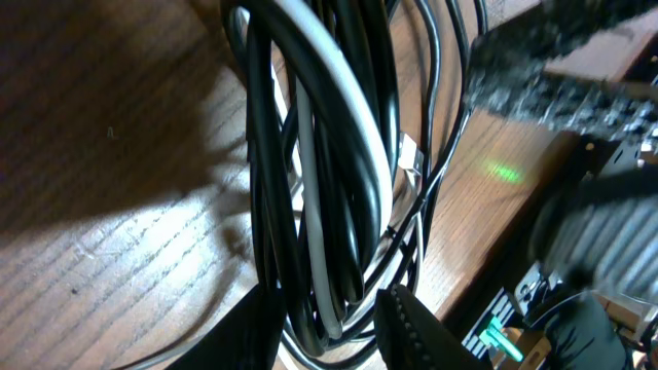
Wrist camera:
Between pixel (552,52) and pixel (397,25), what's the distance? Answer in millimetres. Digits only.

87

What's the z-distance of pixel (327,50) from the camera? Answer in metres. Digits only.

0.068

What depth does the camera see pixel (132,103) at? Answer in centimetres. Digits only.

9.8

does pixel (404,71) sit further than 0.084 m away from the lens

yep

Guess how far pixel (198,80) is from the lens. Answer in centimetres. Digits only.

10.6

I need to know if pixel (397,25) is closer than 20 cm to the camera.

yep

